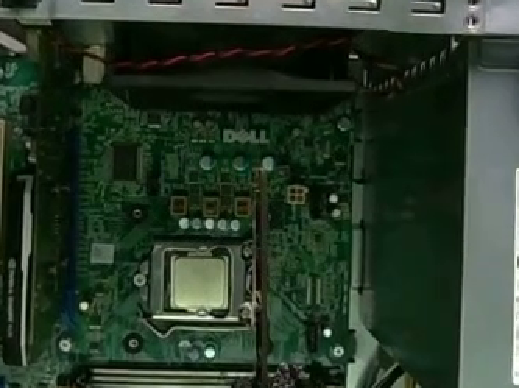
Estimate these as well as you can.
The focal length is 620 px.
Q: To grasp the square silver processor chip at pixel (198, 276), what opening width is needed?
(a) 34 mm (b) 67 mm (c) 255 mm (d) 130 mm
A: a
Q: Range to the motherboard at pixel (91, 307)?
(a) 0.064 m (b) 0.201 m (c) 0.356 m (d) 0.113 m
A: c
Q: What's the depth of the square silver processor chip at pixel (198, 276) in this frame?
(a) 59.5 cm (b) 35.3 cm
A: b
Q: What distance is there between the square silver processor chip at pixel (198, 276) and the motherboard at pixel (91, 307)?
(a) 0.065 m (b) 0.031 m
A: a
